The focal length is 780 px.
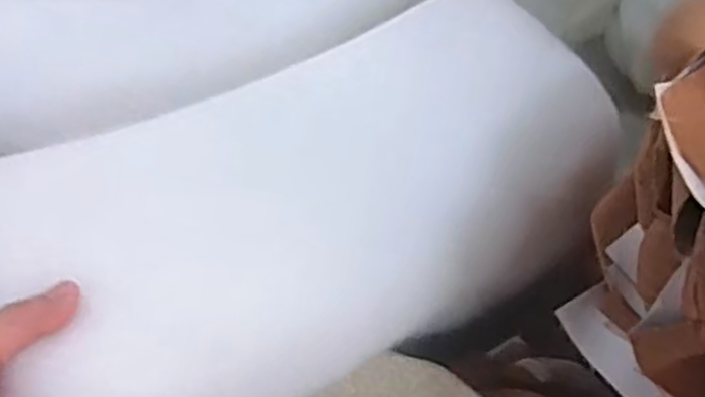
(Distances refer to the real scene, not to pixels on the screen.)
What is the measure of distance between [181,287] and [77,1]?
1.020 feet

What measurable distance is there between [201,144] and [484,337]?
24.1 centimetres

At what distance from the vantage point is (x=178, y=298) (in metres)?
0.49

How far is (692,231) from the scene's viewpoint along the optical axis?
42.4 cm

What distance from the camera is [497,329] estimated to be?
22.00 inches

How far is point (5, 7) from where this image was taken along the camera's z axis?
0.66 m

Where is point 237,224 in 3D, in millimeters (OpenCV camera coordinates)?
(-73, 17, 519)

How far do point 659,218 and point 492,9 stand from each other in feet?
0.83

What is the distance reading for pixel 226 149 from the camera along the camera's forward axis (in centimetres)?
54.4

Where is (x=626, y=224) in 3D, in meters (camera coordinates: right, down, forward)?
(0.176, 0.017, 0.484)

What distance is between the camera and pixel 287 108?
0.57 meters

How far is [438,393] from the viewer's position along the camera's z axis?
1.709ft

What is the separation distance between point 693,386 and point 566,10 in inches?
19.28

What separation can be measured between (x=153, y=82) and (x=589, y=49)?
0.47 meters

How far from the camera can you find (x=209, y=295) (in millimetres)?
498

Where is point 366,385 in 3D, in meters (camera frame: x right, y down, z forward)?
(0.010, 0.128, 0.531)

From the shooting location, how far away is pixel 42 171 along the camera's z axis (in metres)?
0.51

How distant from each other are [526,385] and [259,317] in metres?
0.20
